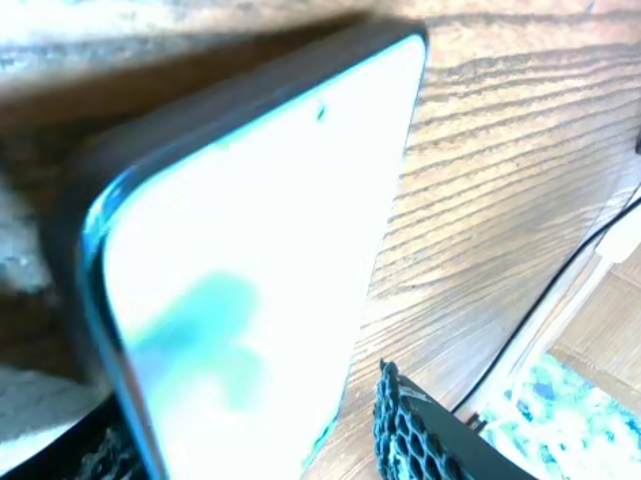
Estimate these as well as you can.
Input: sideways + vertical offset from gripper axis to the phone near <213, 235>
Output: 0.8 centimetres left, 4.4 centimetres up
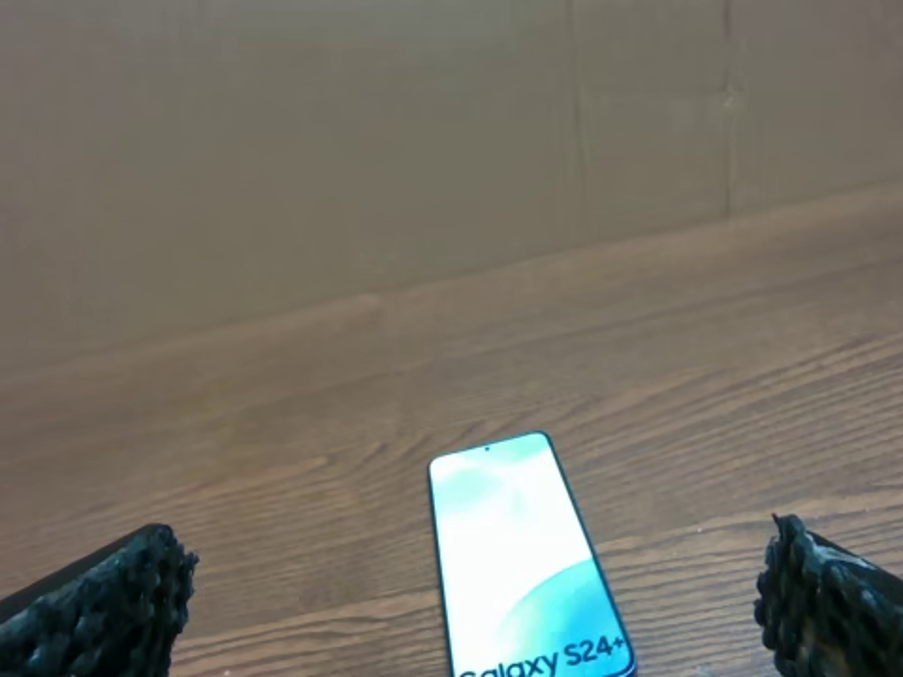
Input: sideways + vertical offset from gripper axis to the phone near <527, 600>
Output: 2.1 centimetres right, 15.2 centimetres down
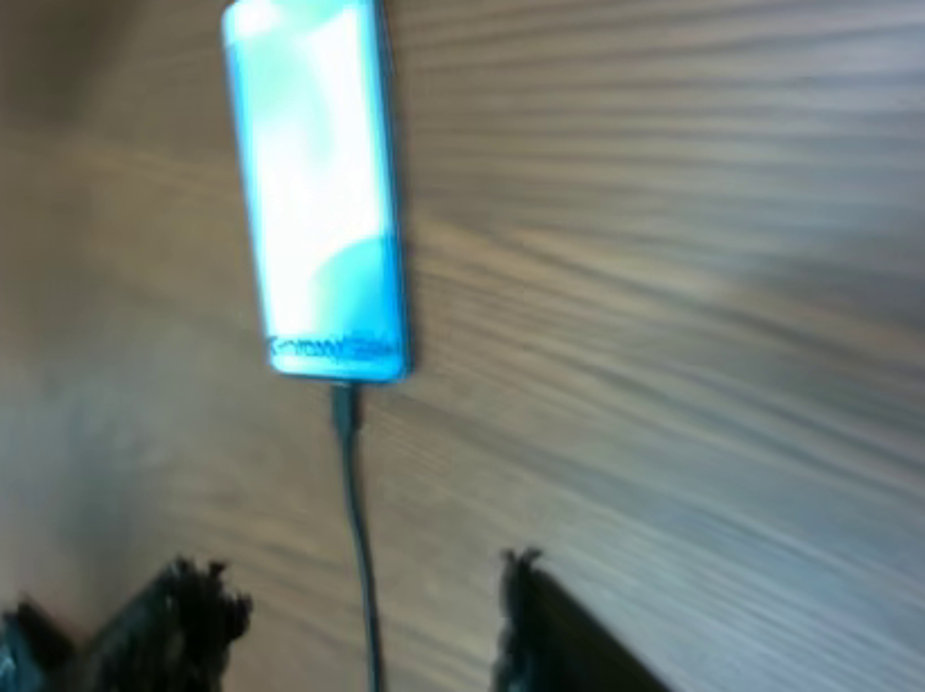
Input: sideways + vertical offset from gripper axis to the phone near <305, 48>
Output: 2.7 centimetres left, 5.5 centimetres up
